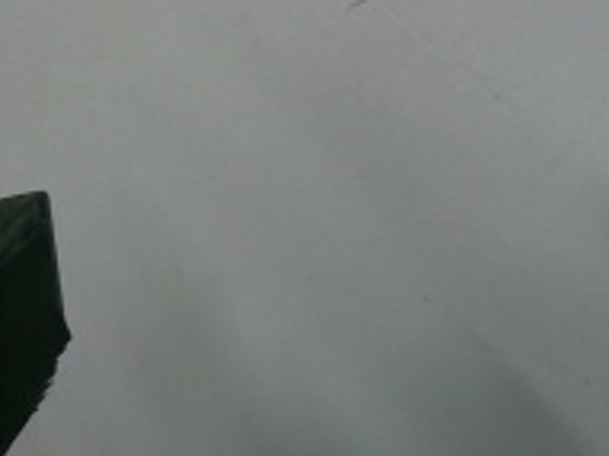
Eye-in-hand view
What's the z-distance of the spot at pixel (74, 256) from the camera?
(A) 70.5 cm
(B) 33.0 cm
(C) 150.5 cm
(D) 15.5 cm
(D) 15.5 cm
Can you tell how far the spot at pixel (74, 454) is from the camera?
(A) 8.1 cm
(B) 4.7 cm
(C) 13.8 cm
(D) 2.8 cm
(C) 13.8 cm
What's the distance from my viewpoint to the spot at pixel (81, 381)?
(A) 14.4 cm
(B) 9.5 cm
(A) 14.4 cm
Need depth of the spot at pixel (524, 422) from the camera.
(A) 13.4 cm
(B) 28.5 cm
(A) 13.4 cm
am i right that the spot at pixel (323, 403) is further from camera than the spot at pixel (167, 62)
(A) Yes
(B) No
(B) No
